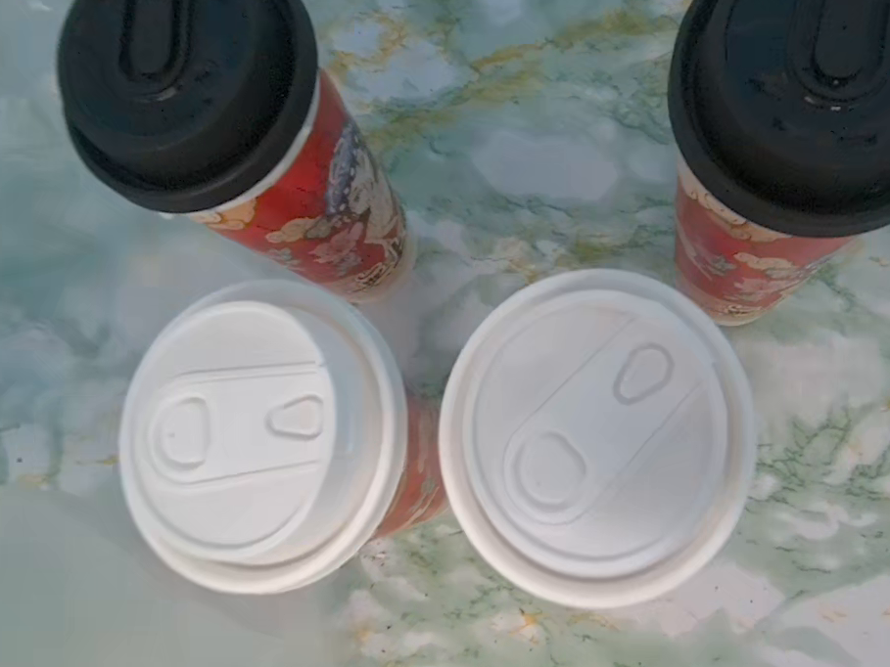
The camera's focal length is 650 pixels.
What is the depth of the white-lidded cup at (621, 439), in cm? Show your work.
True size ≈ 8.7 cm
Edges: (441, 439), (756, 439)
Apparent size = 756 − 441 = 315 px
Depth = focal length × true size / apparent size = 650 × 8.7 / 315 = 18.0 cm
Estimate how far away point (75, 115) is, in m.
0.210
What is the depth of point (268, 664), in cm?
35.1
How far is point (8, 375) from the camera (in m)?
0.396
